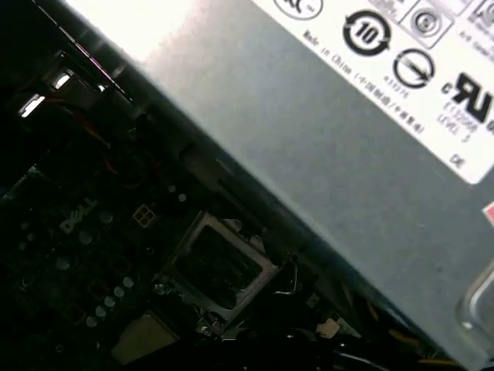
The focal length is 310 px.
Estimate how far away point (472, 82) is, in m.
0.042
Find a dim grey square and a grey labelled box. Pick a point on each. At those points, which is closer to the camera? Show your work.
Dim grey square: at (143, 337), depth ≈ 16.9 cm
Grey labelled box: at (347, 154), depth ≈ 4.2 cm
Compare the depths: 4.2 < 16.9
Answer: grey labelled box
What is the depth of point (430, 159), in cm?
4.2
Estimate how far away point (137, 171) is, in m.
0.183
